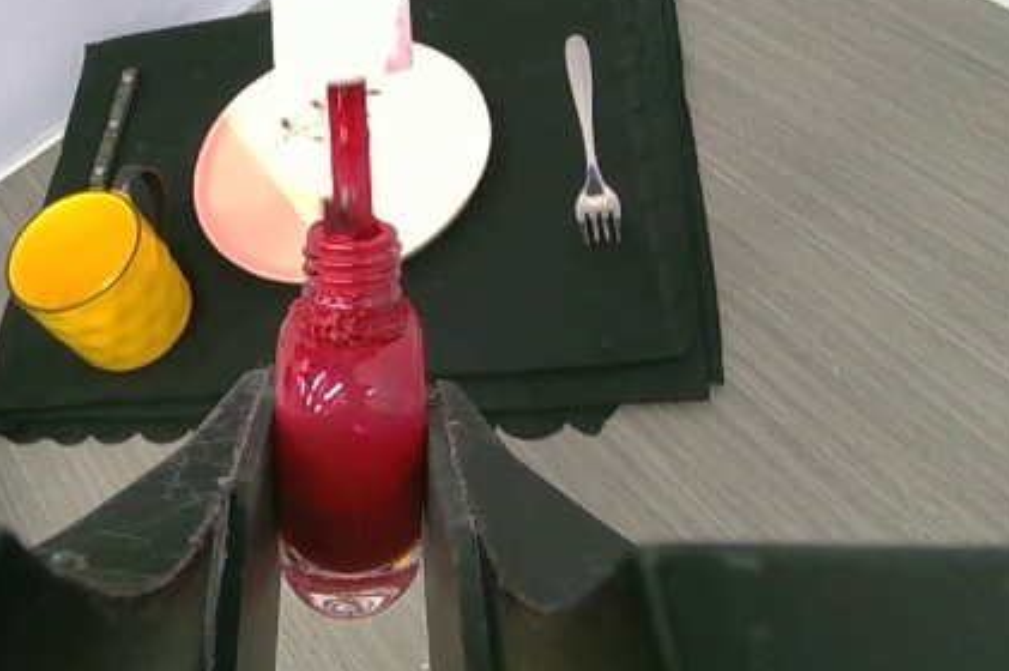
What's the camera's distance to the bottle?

About 11.6 cm.

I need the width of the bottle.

About 1.9 cm.

